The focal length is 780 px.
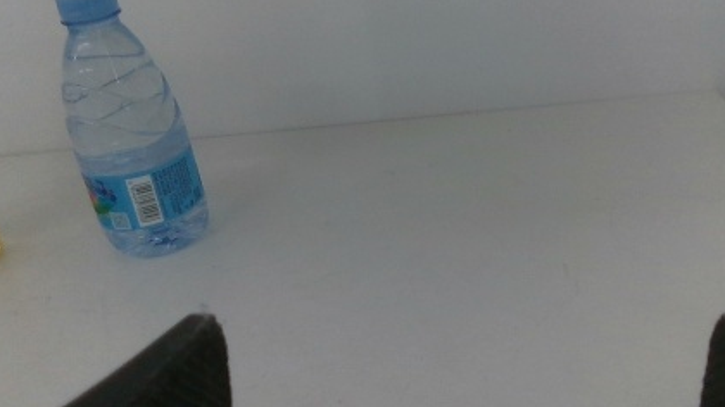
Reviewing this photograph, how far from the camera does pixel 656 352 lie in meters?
0.371

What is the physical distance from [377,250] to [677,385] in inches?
7.69

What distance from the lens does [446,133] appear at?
620 millimetres

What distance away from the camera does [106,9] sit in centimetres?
45.4

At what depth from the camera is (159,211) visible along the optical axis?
496 mm

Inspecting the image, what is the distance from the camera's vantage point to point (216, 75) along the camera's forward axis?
0.651 metres

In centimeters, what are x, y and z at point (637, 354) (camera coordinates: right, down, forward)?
(13.3, 7.3, 37.2)

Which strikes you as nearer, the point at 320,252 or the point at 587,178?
the point at 320,252

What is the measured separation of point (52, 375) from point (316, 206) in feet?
0.641

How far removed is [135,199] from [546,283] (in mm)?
251

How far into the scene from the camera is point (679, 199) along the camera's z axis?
48.9 cm

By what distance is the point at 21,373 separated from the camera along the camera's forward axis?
424 mm

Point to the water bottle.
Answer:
(133, 133)

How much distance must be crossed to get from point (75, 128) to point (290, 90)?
21.1cm

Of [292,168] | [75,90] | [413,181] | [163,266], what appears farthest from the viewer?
[292,168]

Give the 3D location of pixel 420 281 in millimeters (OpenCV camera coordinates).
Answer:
(33, 45, 449)

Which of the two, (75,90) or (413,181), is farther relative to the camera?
(413,181)

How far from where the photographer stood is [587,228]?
0.474 meters
